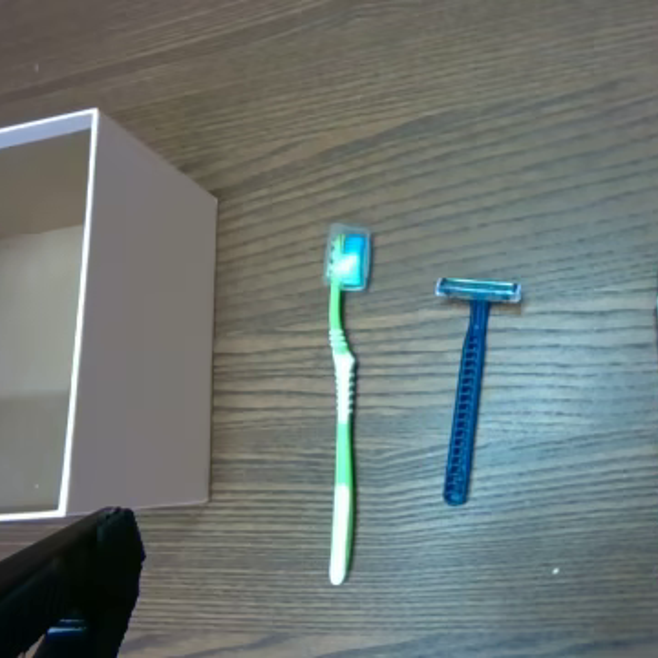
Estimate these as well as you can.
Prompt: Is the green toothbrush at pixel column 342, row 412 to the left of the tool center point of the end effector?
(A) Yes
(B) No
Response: (A) Yes

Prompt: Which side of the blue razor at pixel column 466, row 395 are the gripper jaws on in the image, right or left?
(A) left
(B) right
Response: (A) left

